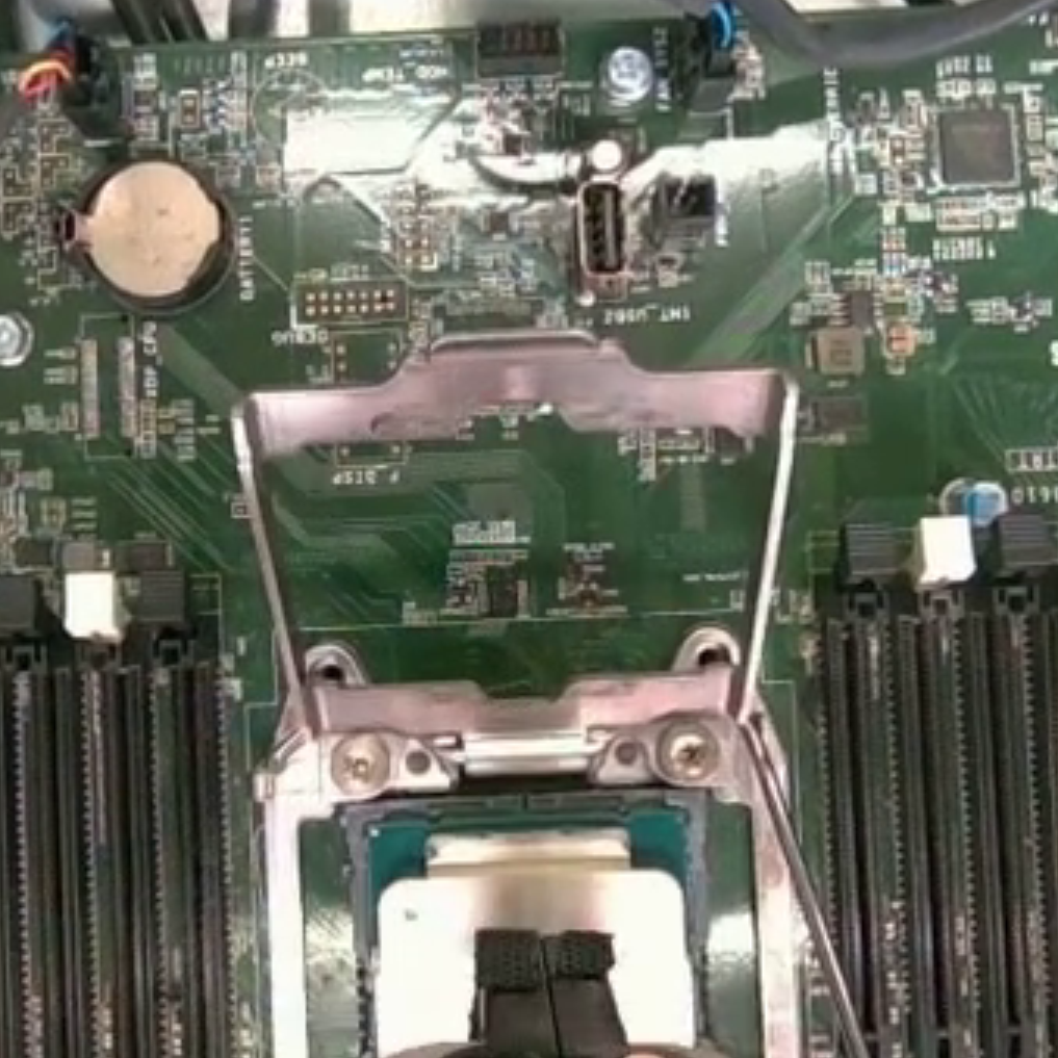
width (the coin battery) (centimetres): 2.3
viewer distance to the motherboard (centimetres): 18.2
straight-line distance the cpu cover at pixel (x=516, y=397) to the motherboard at pixel (x=981, y=366) (centimetres): 6.9
